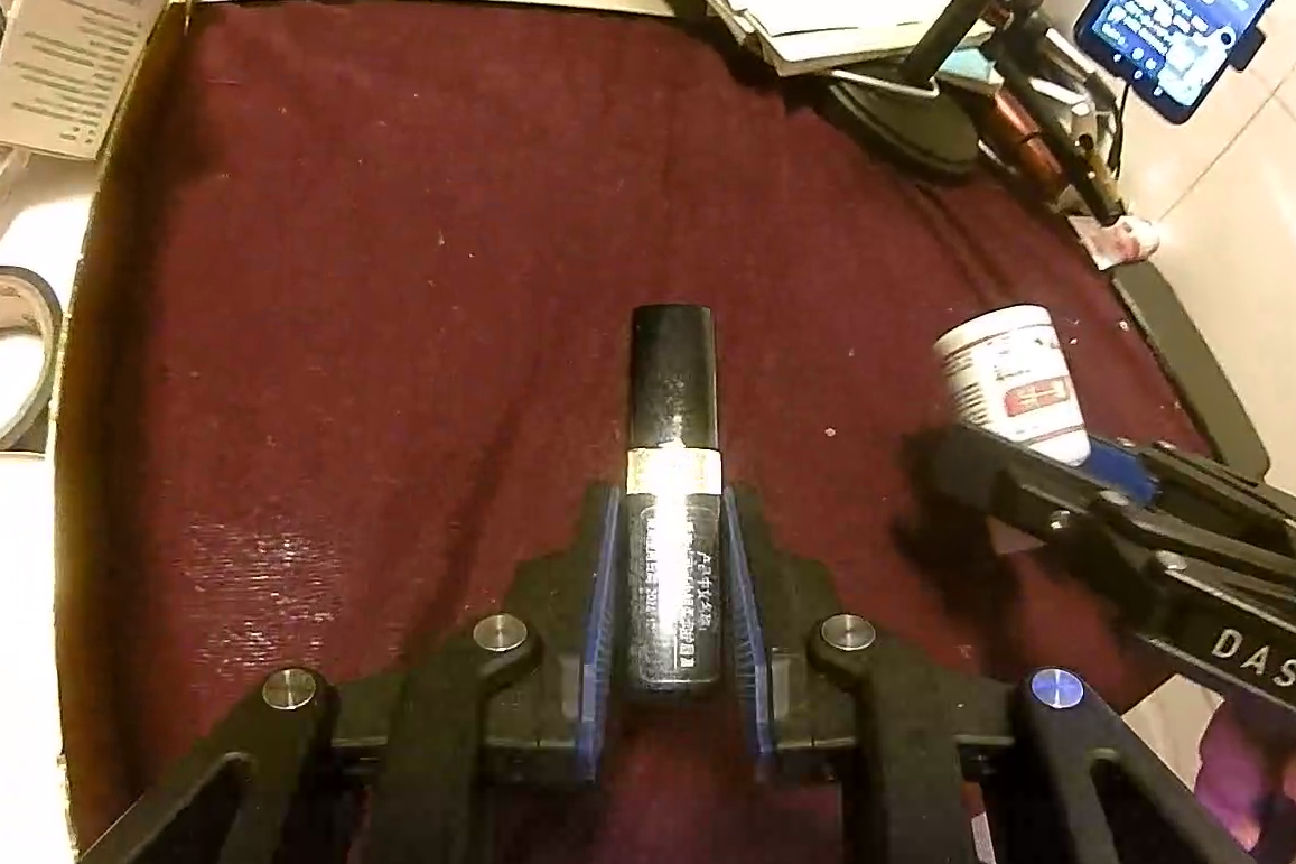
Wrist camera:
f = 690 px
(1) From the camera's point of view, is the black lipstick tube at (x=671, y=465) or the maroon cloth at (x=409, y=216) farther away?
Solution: maroon cloth
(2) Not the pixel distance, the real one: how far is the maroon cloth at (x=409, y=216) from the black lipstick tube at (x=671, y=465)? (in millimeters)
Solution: 124
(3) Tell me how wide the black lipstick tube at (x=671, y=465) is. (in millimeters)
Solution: 16
